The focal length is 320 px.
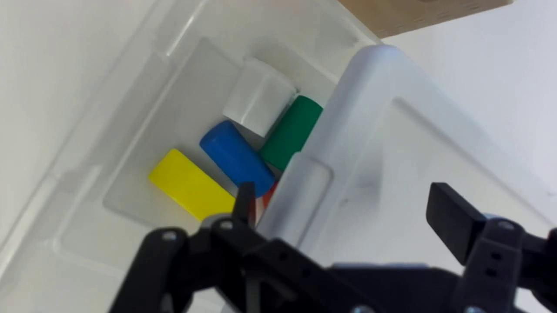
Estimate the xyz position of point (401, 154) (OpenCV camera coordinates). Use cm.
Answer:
(6.6, -0.2, 17.6)

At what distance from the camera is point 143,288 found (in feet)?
0.28

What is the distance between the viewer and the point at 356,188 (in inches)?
6.62

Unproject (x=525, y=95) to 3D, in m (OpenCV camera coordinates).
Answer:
(0.310, -0.079, 0.407)

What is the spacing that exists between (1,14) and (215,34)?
13.1 centimetres

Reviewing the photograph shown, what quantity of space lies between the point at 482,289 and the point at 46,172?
9.93 inches

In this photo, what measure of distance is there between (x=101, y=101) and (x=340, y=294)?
216 mm

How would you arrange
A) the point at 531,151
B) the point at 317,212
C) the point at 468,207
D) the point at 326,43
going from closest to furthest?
1. the point at 468,207
2. the point at 317,212
3. the point at 326,43
4. the point at 531,151

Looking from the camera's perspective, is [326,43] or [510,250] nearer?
[510,250]

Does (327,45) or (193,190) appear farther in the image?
(327,45)

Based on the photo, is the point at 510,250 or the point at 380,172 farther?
the point at 380,172

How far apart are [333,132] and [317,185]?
0.03m

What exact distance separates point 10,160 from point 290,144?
0.19 m

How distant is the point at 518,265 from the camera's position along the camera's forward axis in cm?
8.9

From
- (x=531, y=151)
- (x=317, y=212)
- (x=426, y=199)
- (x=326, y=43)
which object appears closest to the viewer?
(x=317, y=212)

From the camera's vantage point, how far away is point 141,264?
9.4cm

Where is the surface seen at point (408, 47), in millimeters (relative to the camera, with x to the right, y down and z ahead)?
(128, -111, 321)

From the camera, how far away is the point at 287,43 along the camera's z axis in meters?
0.27

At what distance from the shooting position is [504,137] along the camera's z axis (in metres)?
0.40

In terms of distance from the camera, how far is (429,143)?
0.18 meters

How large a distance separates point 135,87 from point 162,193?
0.08 metres

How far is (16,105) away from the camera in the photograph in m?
0.21

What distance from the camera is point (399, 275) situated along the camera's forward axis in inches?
3.68
